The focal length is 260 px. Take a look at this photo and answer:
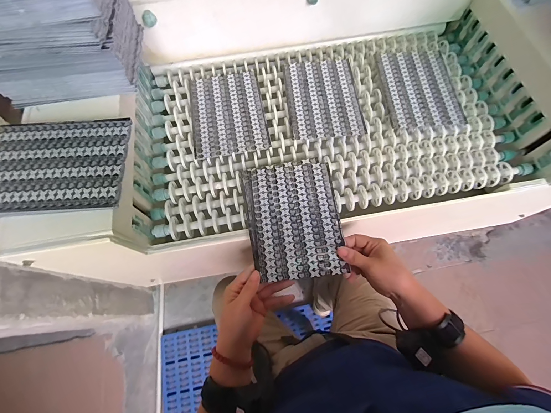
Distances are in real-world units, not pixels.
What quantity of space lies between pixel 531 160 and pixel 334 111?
0.374m

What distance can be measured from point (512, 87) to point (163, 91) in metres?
0.697

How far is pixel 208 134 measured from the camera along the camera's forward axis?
50.9 centimetres

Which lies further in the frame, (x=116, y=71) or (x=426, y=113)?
(x=426, y=113)

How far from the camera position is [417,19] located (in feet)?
1.896

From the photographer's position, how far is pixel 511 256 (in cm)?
135.0

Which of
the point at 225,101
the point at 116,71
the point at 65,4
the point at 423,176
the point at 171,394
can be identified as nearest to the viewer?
the point at 65,4

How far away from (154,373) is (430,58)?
150.4 centimetres

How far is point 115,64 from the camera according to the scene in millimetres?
387

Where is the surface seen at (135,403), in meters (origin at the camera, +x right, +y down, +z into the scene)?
(-0.611, 0.863, 1.157)

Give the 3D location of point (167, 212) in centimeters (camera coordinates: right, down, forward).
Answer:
(-18.8, 1.1, 46.0)

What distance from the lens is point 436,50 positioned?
1.887 ft

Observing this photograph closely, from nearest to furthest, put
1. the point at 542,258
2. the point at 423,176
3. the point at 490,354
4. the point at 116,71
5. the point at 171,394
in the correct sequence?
1. the point at 490,354
2. the point at 116,71
3. the point at 423,176
4. the point at 171,394
5. the point at 542,258

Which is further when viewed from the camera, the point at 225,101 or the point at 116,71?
the point at 225,101

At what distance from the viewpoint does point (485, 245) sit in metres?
1.374

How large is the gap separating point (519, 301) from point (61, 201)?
1.821m

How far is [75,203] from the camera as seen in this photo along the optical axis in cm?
34.8

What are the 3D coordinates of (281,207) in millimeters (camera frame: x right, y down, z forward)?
(10, 2, 447)

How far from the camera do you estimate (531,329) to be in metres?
1.260

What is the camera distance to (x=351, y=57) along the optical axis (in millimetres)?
585

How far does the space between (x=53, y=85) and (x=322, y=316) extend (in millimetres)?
1165

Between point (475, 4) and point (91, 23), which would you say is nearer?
point (91, 23)

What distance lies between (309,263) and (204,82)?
1.422 feet
